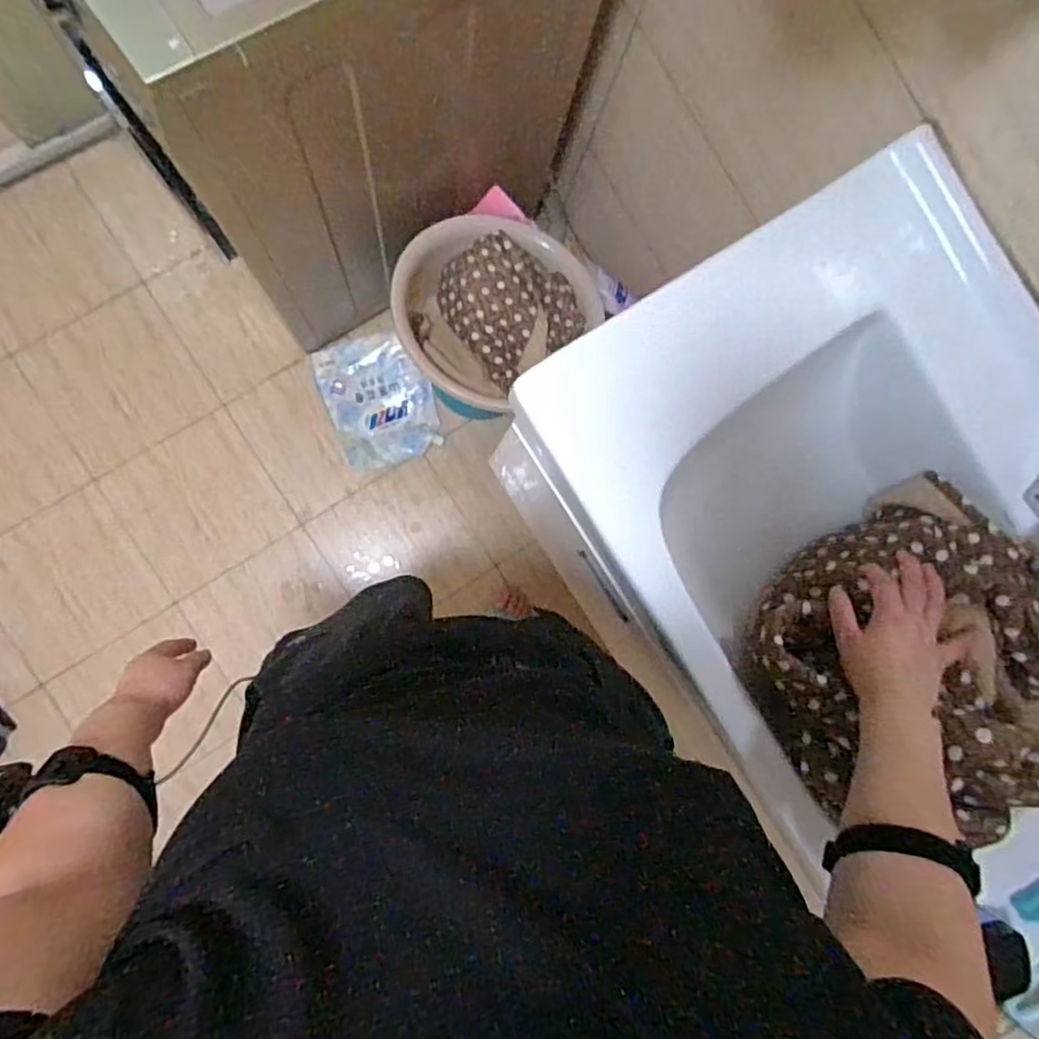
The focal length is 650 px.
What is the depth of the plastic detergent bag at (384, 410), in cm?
140.6
